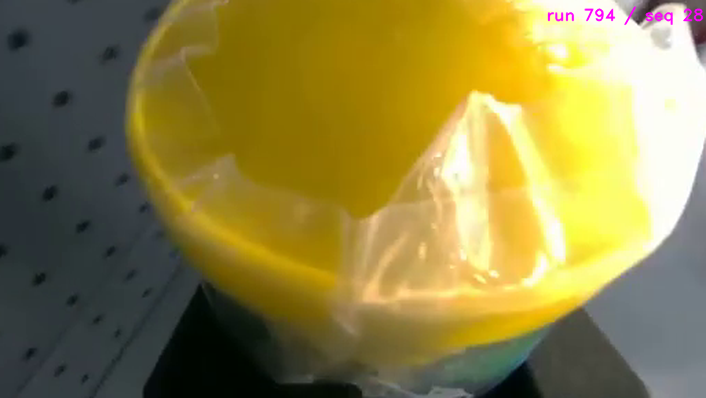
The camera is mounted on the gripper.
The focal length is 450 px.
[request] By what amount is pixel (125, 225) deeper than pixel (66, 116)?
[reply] approximately 4.8 cm
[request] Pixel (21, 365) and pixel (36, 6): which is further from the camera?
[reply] pixel (21, 365)
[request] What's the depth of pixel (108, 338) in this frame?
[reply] approximately 22.0 cm
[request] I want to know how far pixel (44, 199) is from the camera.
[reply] approximately 16.2 cm
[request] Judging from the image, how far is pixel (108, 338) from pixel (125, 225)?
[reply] approximately 6.2 cm
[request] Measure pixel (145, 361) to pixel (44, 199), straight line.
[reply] approximately 11.3 cm
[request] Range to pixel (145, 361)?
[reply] approximately 23.4 cm
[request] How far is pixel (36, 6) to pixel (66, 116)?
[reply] approximately 3.8 cm
